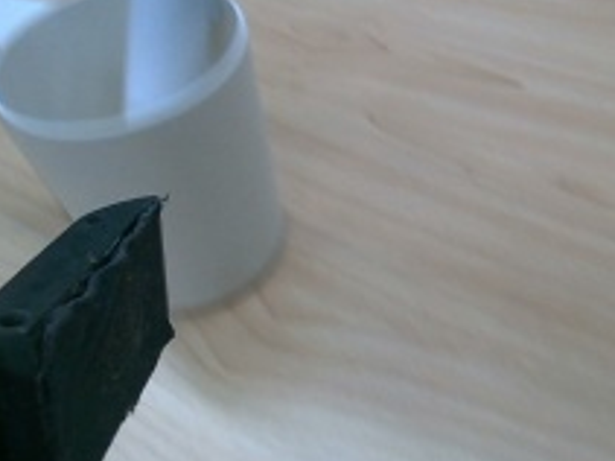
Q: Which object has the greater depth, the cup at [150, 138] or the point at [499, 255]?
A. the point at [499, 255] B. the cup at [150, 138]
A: A. the point at [499, 255]
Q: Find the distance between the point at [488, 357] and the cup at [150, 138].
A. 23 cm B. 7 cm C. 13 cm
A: C. 13 cm
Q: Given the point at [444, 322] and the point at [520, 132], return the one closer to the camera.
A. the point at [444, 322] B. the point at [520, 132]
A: A. the point at [444, 322]
